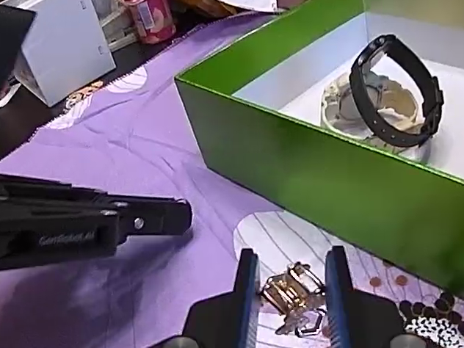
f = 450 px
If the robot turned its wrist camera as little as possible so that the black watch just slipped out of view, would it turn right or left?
left
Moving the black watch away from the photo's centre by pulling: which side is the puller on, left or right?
right
